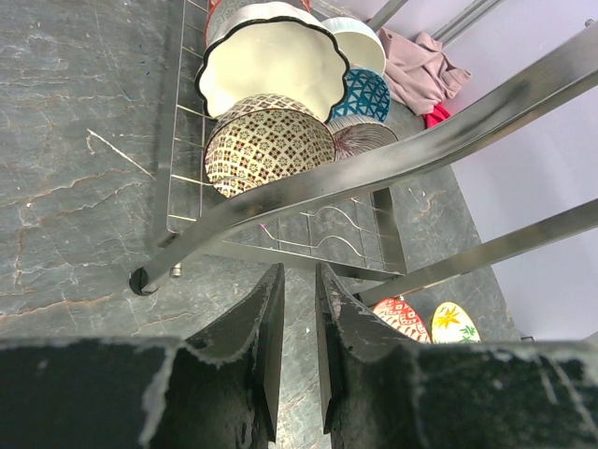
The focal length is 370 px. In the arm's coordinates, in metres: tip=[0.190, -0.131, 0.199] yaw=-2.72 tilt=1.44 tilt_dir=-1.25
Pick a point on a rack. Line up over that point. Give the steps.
Rack: at (244, 226)
Spot straight below the gripper: (141, 348)
Gap right in the picture ≈ -0.001 m
Gap up in the picture ≈ 0.042 m
Picture right, in the arm's axes = (cos(yaw), sin(yaw)) = (cos(-2.72), sin(-2.72)) = (-0.912, -0.409)
Picture up, in the arm's axes = (-sin(yaw), cos(yaw)) = (0.409, -0.912)
Move = gap right × picture right + gap up × picture up = -0.001 × (-0.912, -0.409) + 0.042 × (0.409, -0.912) = (0.018, -0.038) m
Goal = tip + move = (0.190, -0.131) + (0.018, -0.038) = (0.208, -0.169) m
Distance to move = √(0.018² + (-0.038)²) = 0.042 m
Lined up already (within 0.02 m)? 0.042 ≥ 0.02, so no
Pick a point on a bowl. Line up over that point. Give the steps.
Bowl: at (271, 49)
Spot straight below the gripper: (141, 348)
Gap right in the picture ≈ 0.021 m
Gap up in the picture ≈ 0.242 m
Picture right, in the arm's axes = (cos(yaw), sin(yaw)) = (cos(-2.72), sin(-2.72)) = (-0.912, -0.409)
Picture up, in the arm's axes = (-sin(yaw), cos(yaw)) = (0.409, -0.912)
Move = gap right × picture right + gap up × picture up = 0.021 × (-0.912, -0.409) + 0.242 × (0.409, -0.912) = (0.080, -0.229) m
Goal = tip + move = (0.190, -0.131) + (0.080, -0.229) = (0.270, -0.360) m
Distance to move = √(0.080² + (-0.229)²) = 0.243 m
Lined up already (within 0.02 m)? 0.243 ≥ 0.02, so no
